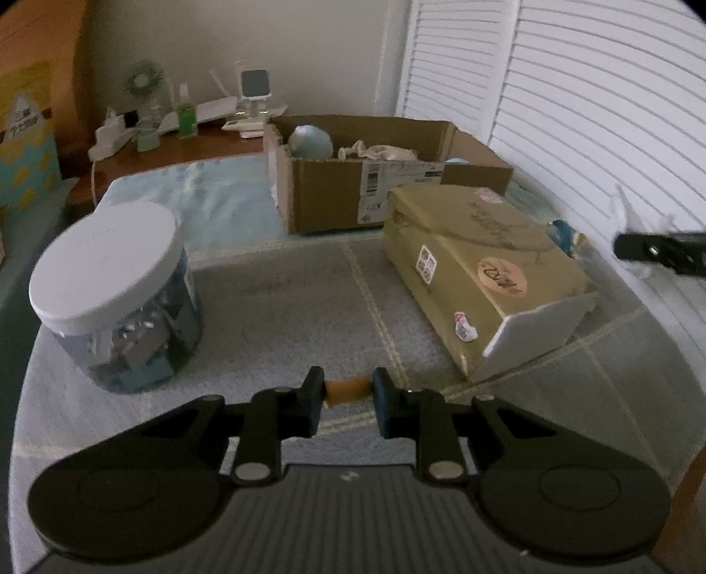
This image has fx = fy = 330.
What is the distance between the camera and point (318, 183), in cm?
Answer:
Roughly 23.4cm.
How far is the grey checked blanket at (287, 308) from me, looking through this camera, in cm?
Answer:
Approximately 21.3cm.
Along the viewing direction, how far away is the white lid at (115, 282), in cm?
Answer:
Its depth is about 12.1cm.
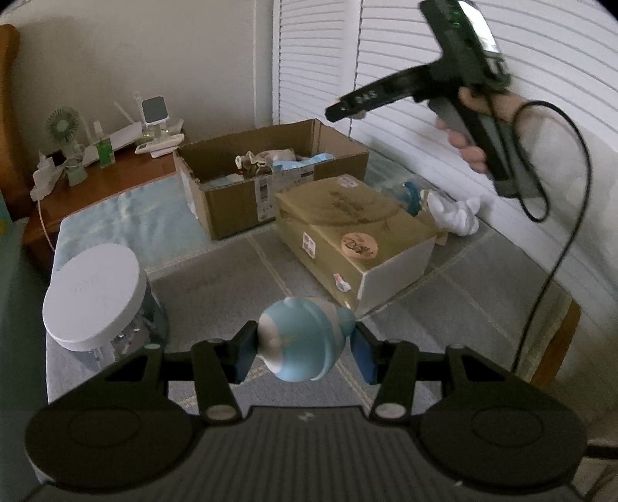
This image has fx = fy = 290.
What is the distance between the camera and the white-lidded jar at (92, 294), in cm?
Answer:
Roughly 16.8cm.
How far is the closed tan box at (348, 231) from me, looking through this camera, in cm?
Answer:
Approximately 23.3cm.
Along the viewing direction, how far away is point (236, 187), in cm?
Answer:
Its depth is about 28.1cm.
